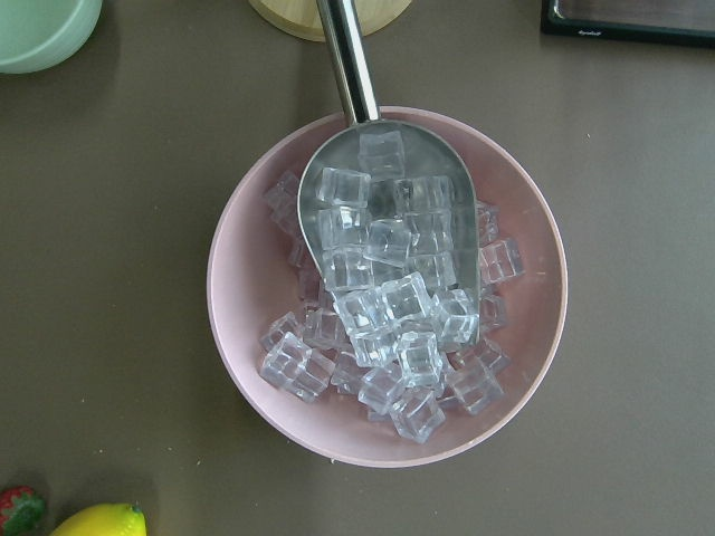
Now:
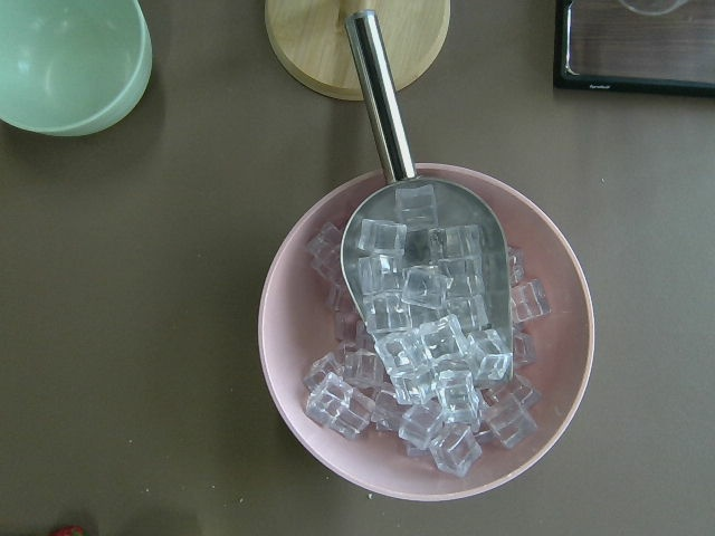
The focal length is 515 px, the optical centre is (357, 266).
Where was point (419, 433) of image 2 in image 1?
[379, 397]
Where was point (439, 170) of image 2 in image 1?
[407, 114]
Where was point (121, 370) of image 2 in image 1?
[72, 326]
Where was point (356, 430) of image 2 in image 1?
[315, 393]
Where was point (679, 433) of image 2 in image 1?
[654, 402]
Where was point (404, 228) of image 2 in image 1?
[368, 178]
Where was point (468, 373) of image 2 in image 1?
[432, 335]
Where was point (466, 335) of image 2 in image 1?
[431, 295]
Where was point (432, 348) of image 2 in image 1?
[395, 308]
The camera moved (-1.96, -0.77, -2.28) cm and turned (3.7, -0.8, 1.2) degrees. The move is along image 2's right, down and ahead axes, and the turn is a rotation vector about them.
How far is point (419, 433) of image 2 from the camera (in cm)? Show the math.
Same point in image 1: (379, 397)
Lens distortion: small
Without the rotation = (379, 397) rotated by (-3.7, 0.8, -1.2) degrees = (390, 433)
Parallax in x = 390 − 419 = -29 px
Pixels from centre = 390 − 357 = 33 px
Depth = (focal length × move right − pixels from centre × move ahead) / parallax = (515 × (-1.96) − 33 × (-2.28)) / (-29) = (-1009.4 − (-75.24)) / (-29) = -934.16 / (-29) = 32.2 cm
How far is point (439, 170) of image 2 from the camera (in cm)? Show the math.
Same point in image 1: (407, 114)
Lens distortion: small
Without the rotation = (407, 114) rotated by (-3.7, 0.8, -1.2) degrees = (411, 148)
Parallax in x = 411 − 439 = -28 px
Pixels from centre = 411 − 357 = 54 px
Depth = (focal length × move right − pixels from centre × move ahead) / parallax = (515 × (-1.96) − 54 × (-2.28)) / (-28) = (-1009.4 − (-123.12)) / (-28) = -886.28 / (-28) = 31.7 cm
